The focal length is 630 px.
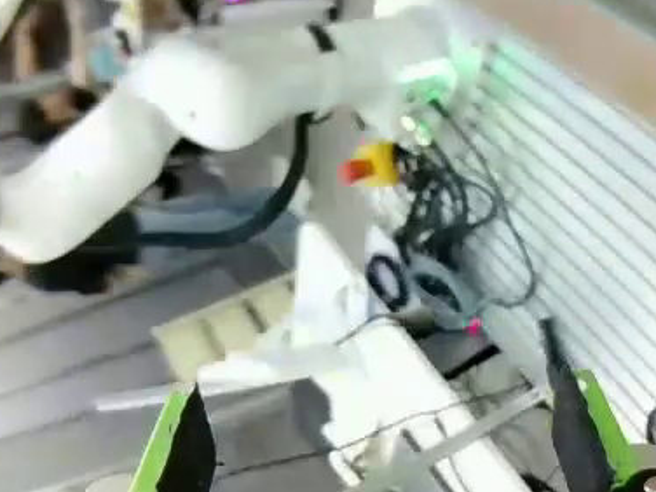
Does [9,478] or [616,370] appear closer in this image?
[616,370]

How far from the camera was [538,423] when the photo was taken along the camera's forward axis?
880 mm

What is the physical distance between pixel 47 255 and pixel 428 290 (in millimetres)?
573

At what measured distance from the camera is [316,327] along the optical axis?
45.73 inches

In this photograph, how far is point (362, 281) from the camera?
1029mm

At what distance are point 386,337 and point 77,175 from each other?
54.3cm

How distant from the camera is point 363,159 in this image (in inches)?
39.74

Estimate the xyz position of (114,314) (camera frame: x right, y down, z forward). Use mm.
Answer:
(-1221, 393, 3508)

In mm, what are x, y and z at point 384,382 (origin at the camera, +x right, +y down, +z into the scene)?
(93, 228, 1047)

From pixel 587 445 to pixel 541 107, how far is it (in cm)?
67.3

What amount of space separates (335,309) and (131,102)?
0.545m

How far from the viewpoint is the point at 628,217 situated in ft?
2.148

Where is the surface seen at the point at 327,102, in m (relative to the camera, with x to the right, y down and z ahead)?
(-0.002, -0.181, 0.792)

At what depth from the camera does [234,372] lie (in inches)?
37.28

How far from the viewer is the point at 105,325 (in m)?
3.444

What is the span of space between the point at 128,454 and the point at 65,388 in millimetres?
506

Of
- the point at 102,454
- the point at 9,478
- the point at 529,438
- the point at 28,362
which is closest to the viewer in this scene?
the point at 529,438

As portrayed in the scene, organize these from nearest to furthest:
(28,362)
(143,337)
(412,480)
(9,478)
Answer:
(412,480)
(9,478)
(28,362)
(143,337)

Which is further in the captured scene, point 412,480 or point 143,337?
point 143,337

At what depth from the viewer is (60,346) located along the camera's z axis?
3.267m

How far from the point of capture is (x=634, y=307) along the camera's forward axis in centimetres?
68.6

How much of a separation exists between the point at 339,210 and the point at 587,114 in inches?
83.07

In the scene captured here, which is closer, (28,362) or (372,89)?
(372,89)
